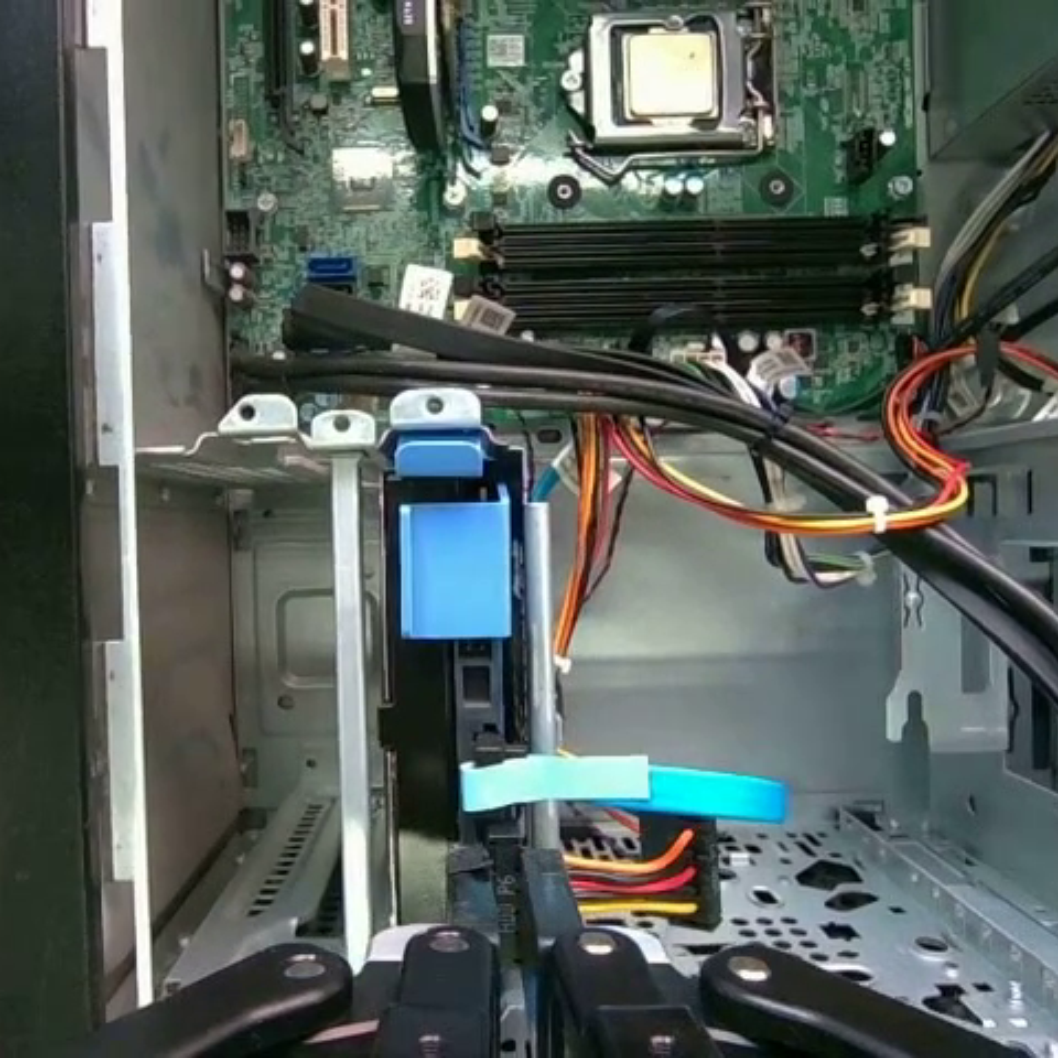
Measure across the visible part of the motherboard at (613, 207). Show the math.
Real size: about 24.5 cm
Edge pixels: (225, 207), (918, 207)
Apparent size = 918 - 225 = 693 px
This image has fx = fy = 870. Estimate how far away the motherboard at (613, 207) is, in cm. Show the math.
Distance from the camera = focal length * real size / apparent size = 870 * 24.5 / 693 = 30.8 cm
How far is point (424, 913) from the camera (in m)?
0.173
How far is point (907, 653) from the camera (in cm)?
26.5
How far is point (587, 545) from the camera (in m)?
0.257
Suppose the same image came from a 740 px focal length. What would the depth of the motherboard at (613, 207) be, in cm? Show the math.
Distance from the camera = focal length * real size / apparent size = 740 * 24.5 / 693 = 26.2 cm
